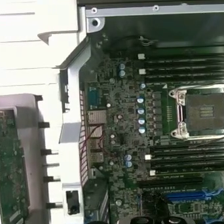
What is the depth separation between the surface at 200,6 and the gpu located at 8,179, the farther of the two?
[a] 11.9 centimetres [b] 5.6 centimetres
a

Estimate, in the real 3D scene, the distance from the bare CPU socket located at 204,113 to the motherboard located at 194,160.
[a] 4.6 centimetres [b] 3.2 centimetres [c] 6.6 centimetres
c

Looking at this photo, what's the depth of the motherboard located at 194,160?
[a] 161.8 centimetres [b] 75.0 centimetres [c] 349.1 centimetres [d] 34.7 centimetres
d

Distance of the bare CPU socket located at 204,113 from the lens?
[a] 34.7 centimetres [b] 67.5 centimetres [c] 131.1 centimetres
a

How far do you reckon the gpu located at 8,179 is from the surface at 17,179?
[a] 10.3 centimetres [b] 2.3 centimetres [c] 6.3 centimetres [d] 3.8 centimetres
b

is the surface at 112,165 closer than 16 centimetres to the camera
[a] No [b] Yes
a

